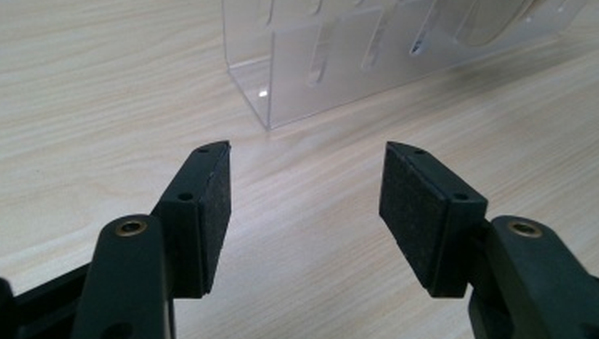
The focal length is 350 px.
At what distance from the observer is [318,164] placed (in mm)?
204

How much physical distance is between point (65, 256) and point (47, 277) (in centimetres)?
1.1

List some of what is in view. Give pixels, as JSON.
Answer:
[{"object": "clear acrylic rack", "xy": [330, 66]}]

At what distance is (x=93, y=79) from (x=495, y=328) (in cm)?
25.1

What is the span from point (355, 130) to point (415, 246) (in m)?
0.139

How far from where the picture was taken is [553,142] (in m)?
0.237

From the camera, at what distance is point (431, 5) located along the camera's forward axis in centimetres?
20.1

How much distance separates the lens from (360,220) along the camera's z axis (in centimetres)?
18.5

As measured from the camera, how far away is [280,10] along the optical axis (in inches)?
8.96

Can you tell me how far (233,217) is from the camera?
178mm

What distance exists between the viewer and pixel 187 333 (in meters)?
0.144

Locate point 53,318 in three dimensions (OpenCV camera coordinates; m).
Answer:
(-0.045, 0.028, 0.062)

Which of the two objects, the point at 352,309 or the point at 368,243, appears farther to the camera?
the point at 368,243

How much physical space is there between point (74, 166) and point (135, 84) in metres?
0.070

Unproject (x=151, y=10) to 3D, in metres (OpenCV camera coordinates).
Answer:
(-0.120, -0.129, 0.277)

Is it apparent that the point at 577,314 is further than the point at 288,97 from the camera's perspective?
No

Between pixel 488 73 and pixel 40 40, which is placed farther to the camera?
pixel 488 73

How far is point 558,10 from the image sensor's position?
28.8 centimetres
